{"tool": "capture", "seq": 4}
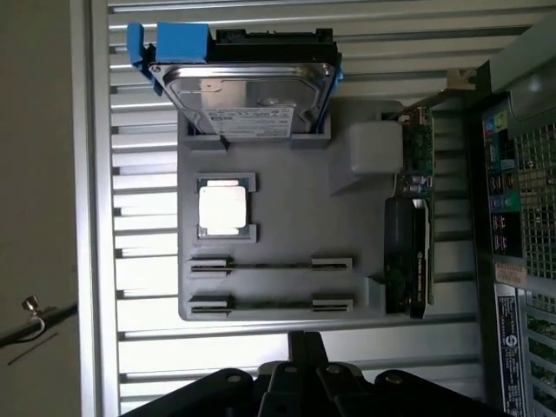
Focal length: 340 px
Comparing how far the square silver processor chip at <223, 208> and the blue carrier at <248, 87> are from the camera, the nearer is the blue carrier.
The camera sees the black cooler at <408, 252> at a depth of 254 millimeters.
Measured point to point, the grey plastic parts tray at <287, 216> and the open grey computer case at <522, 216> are 194 millimeters apart.
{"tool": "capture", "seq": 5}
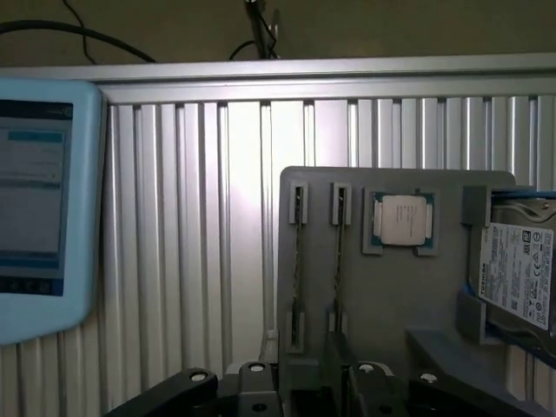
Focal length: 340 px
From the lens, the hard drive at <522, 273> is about 228 millimeters away.
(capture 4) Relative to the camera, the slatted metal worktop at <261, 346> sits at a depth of 326 millimeters.
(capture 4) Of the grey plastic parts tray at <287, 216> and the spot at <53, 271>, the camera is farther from the spot at <53, 271>.
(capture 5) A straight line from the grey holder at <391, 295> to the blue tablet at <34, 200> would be 321 millimeters long.
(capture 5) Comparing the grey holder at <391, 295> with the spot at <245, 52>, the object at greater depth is the spot at <245, 52>.
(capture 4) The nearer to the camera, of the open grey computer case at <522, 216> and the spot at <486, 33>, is the open grey computer case at <522, 216>.
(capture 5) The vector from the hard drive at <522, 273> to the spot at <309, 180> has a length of 171 millimeters.
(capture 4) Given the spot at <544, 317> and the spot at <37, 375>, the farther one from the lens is the spot at <37, 375>.
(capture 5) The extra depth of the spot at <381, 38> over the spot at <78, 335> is 828 millimeters.
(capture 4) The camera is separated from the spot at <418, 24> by 341 millimeters.
